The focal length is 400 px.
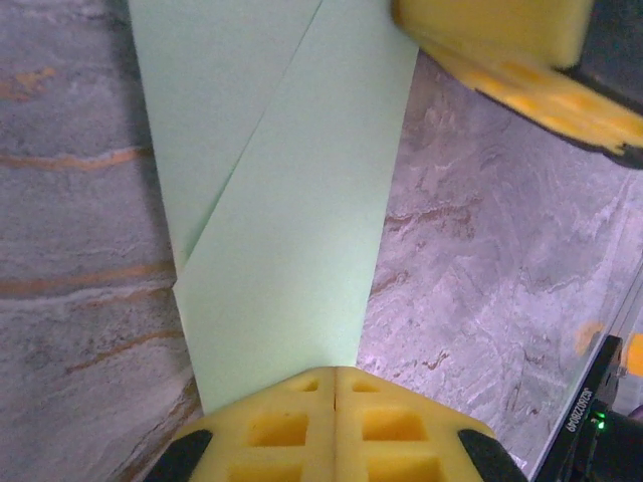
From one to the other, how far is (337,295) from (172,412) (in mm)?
41

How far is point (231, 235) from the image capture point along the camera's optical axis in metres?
0.070

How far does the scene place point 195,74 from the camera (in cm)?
6.2

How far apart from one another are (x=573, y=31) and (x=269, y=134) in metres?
0.053

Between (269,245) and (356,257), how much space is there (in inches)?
1.03

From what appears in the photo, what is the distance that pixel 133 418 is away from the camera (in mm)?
64

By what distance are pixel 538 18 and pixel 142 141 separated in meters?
0.067

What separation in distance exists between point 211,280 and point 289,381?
2.8cm

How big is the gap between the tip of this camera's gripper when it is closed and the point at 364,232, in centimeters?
3.8

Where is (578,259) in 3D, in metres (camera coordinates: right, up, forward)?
(0.153, -0.011, 0.237)

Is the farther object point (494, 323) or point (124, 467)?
point (494, 323)

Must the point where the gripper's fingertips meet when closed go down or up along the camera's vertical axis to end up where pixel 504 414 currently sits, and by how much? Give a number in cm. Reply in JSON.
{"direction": "down", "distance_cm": 4.8}

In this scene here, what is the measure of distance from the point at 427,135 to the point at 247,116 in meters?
0.059

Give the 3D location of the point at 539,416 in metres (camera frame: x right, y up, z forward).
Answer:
(0.126, -0.103, 0.231)

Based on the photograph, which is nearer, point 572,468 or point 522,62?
point 522,62

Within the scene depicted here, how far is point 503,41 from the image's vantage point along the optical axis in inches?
2.72

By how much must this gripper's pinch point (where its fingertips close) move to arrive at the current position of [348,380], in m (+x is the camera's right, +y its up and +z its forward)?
(0.003, 0.006, -0.011)

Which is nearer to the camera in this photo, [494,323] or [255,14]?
[255,14]

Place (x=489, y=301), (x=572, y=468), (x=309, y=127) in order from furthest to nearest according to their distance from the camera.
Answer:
(x=572, y=468) → (x=489, y=301) → (x=309, y=127)

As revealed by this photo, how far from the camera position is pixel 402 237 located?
108 millimetres

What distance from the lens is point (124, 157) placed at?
2.27 inches

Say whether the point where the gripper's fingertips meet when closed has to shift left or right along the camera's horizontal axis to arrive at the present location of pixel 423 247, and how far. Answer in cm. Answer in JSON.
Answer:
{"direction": "right", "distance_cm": 2.7}

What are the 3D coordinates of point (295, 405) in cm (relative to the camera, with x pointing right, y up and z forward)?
(-0.6, -3.0, 7.2)

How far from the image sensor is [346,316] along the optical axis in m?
0.095

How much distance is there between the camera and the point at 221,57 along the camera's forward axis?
6.4cm

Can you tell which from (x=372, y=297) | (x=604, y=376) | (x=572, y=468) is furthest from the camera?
(x=604, y=376)

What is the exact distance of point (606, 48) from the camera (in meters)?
0.062
